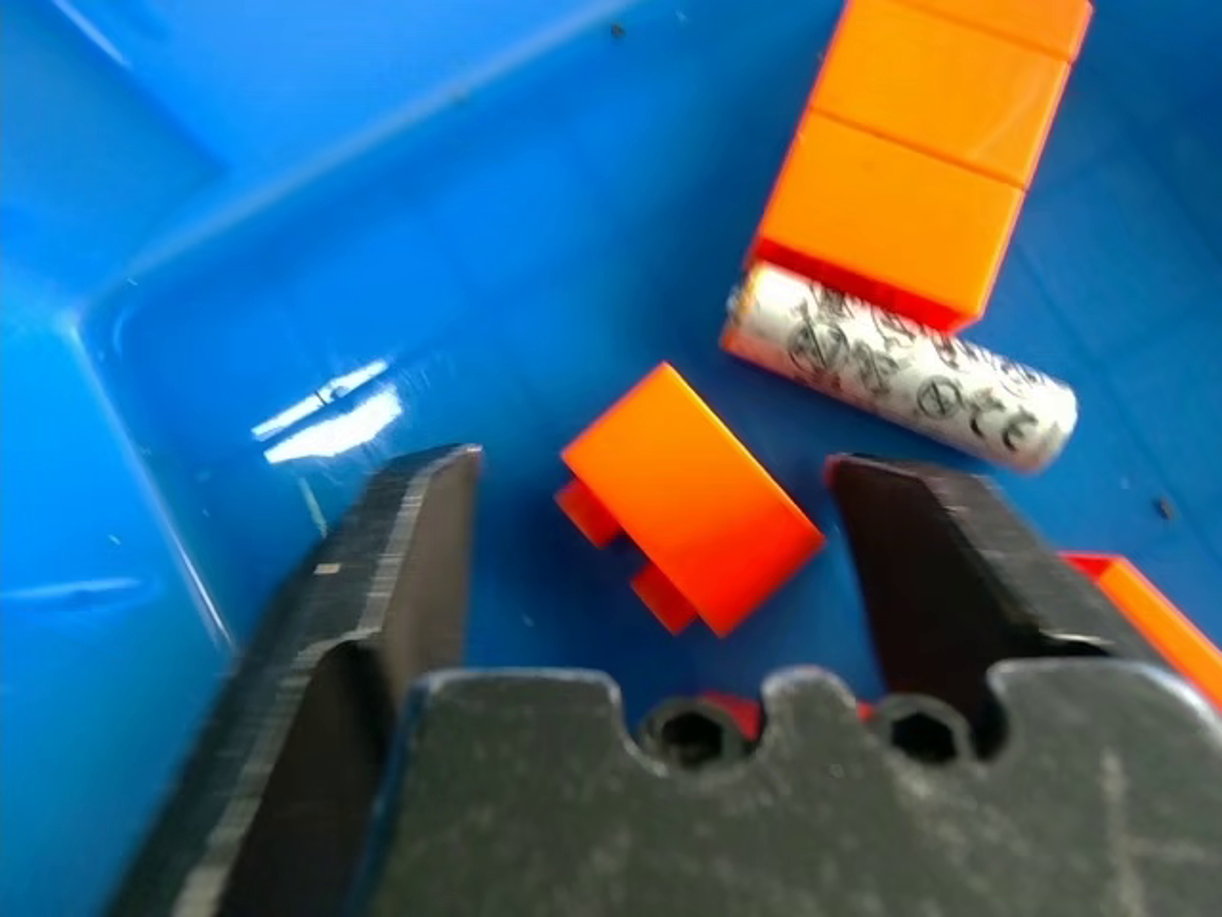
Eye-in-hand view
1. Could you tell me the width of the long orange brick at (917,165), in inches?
I'd say 0.8 inches.
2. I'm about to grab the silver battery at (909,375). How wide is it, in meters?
About 0.013 meters.
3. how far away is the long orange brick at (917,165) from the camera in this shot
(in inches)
Its depth is about 3.9 inches.
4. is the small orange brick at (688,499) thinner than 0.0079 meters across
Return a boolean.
false
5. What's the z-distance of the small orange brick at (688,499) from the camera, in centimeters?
About 9.7 centimeters from the camera.
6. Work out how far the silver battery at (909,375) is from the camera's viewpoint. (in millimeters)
100 millimeters, roughly.
